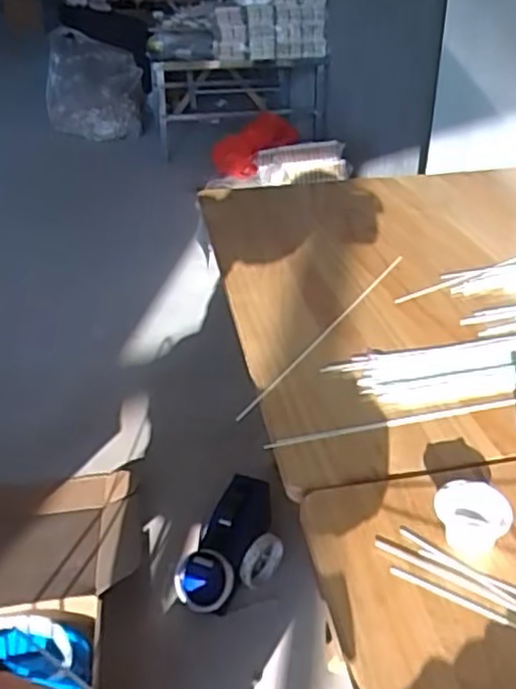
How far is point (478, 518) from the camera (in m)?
0.49
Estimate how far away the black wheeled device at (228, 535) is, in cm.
106.8
